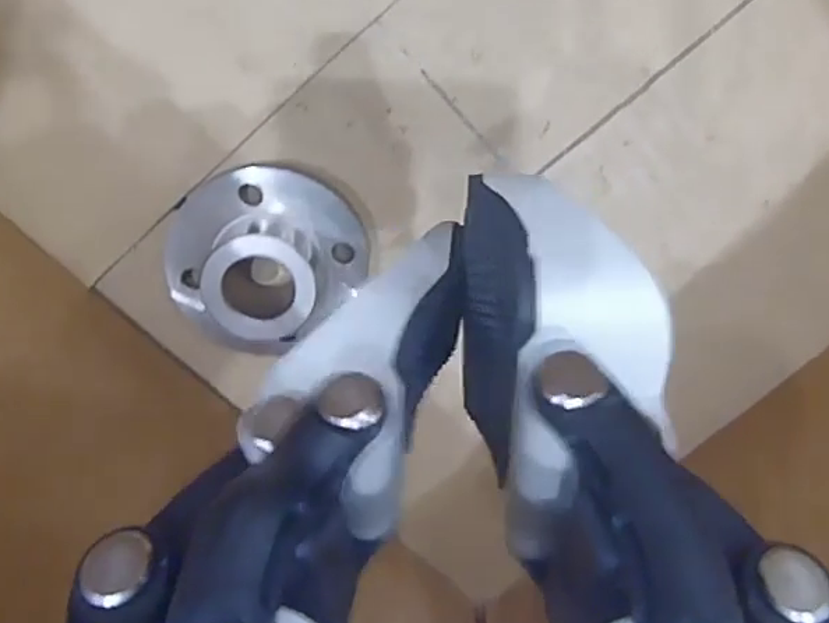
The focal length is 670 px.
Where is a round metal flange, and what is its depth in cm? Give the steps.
Location: (264, 250)
Endpoints: (192, 321), (328, 186)
Size in the image = √((328 − 192)² + (321 − 186)²) = 192 px
True size ≈ 5.6 cm
Depth = focal length × true size / size in the image = 670 × 5.6 / 192 = 19.5 cm
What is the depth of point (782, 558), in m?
0.070
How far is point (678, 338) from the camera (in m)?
0.212
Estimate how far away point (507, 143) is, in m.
0.187
